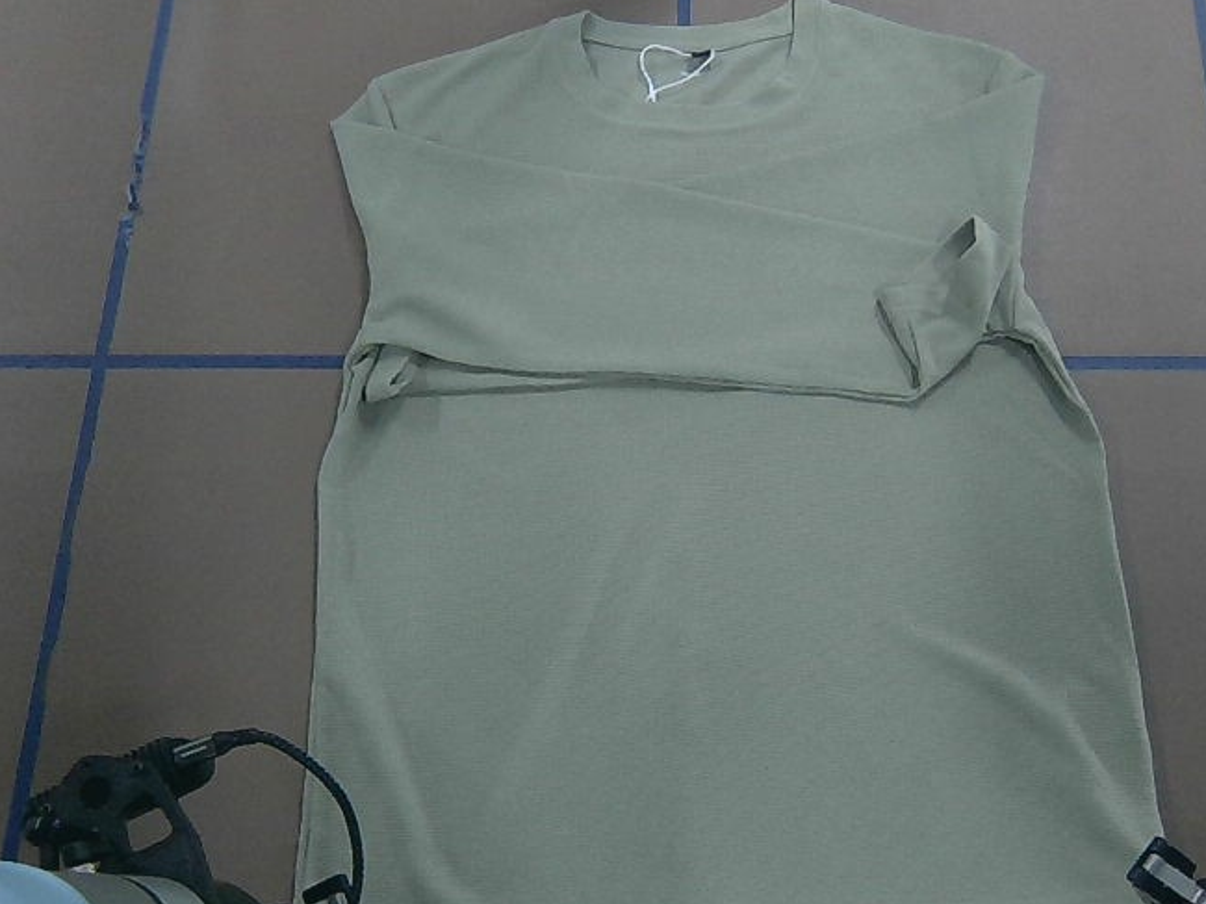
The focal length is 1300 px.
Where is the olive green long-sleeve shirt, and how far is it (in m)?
(798, 617), 0.835 m
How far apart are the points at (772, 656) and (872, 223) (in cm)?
32.9
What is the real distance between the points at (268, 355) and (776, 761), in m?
0.446
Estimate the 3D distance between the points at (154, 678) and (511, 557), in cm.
23.5
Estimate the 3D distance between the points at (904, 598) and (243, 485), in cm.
44.3
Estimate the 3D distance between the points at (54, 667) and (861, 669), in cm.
51.1
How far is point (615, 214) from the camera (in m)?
0.932
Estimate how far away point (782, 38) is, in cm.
99.4
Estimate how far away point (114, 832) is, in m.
0.588
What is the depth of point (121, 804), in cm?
60.2
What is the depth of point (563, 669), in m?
0.818
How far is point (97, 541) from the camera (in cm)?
85.1
